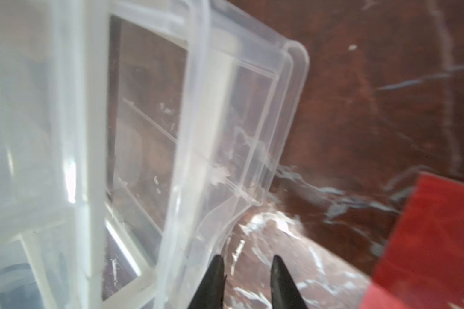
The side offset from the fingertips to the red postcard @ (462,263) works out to 0.078m right.
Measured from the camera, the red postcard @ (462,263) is 0.072m away.
